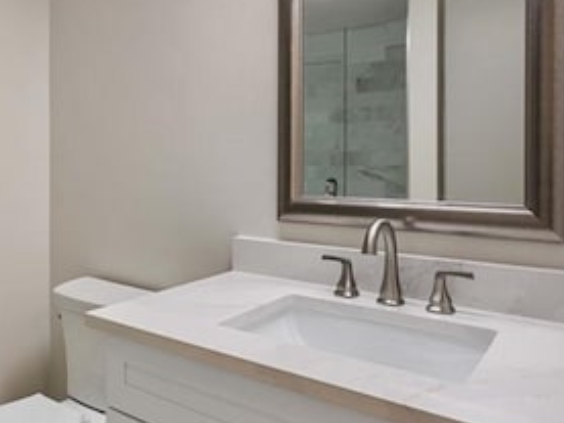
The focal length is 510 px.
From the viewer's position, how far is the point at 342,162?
4.59ft

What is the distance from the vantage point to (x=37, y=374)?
2.02 metres

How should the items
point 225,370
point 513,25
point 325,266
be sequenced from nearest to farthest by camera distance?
point 225,370
point 513,25
point 325,266

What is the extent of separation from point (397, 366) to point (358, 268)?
252mm

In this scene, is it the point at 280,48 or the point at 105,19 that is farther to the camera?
the point at 105,19

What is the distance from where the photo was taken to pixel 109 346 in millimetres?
1117

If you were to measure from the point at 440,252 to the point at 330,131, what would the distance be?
40 cm

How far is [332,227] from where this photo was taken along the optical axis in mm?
1432

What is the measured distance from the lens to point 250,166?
5.00ft

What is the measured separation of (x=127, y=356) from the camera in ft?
3.57

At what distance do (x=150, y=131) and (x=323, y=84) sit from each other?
0.66 metres

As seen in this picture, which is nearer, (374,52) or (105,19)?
(374,52)

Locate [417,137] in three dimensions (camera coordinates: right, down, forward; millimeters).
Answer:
(307, -186, 1306)

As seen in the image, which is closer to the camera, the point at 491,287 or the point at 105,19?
the point at 491,287

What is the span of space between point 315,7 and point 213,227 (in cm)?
72

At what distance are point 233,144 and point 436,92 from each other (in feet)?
1.90

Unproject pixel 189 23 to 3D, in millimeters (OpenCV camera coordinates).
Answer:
(-313, -620, 1581)

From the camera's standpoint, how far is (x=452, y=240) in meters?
1.30

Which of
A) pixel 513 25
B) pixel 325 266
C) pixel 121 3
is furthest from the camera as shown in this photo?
pixel 121 3

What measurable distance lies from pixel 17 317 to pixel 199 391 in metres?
1.30

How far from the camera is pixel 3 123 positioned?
5.87 feet

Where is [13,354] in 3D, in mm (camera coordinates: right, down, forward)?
(-1082, 572, 1906)

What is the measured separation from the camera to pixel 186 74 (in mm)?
1603
